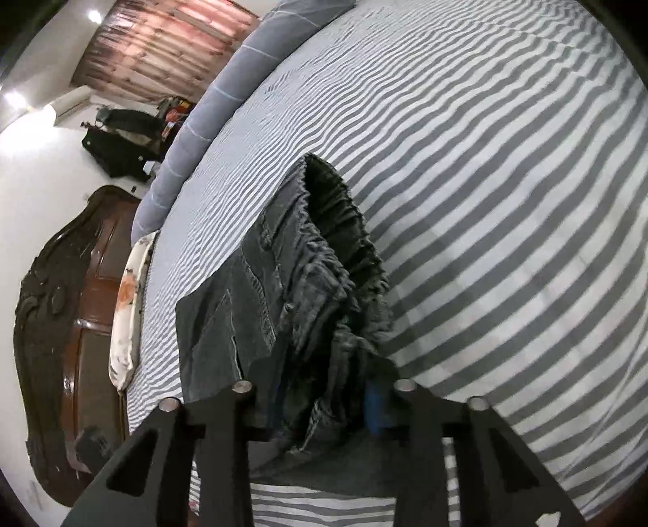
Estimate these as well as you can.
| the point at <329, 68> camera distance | 30.5 cm |
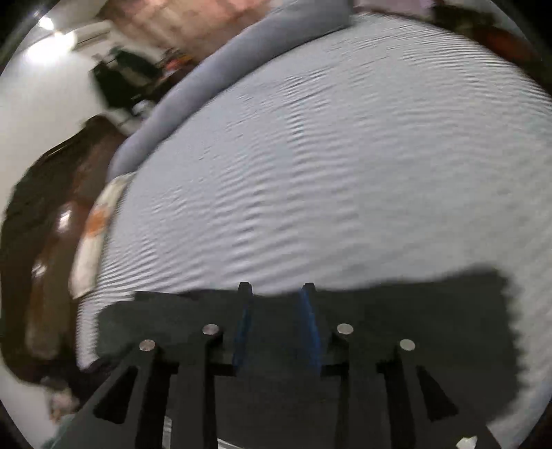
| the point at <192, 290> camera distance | 28.1 cm |
